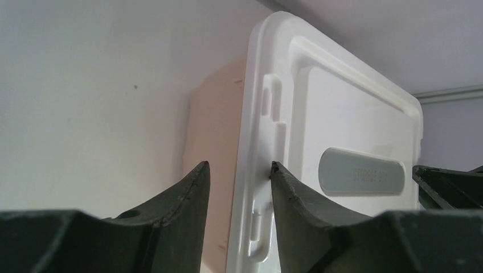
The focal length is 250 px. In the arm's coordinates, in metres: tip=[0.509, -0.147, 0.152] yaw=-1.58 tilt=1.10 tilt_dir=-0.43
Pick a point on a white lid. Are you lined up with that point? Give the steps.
White lid: pixel (322, 104)
Spot straight below the gripper: (240, 166)
Error right in the image: about 0.064 m
Error up in the image: about 0.043 m
Image right, in the arm's axes = (cos(yaw), sin(yaw)) = (cos(-1.58), sin(-1.58)) = (-0.009, -1.000)
Image up, in the arm's axes = (-sin(yaw), cos(yaw)) = (1.000, -0.009)
Move = error right * image right + error up * image up = 0.064 * (-0.009, -1.000) + 0.043 * (1.000, -0.009) = (0.042, -0.064) m
New position = tip + move = (0.509, -0.147) + (0.042, -0.064) = (0.551, -0.211) m
Length of the move = sqrt(0.042^2 + (-0.064)^2) = 0.077 m
Lined up (within 0.02 m)? 0.077 >= 0.02, so no
